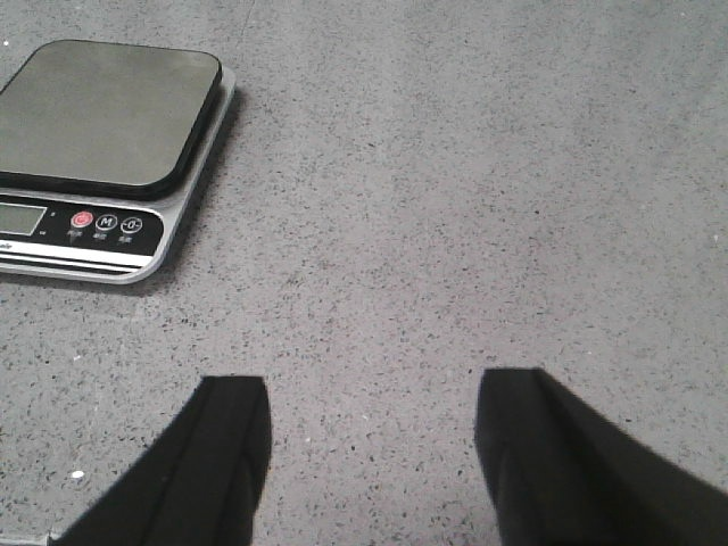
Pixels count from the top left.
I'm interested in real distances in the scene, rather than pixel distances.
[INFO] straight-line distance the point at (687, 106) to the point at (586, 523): 48cm.
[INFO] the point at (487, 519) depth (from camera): 26cm.
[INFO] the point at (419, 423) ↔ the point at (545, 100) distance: 30cm.
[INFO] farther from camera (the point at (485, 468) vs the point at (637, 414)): The point at (637, 414).
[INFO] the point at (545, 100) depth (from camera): 45cm.
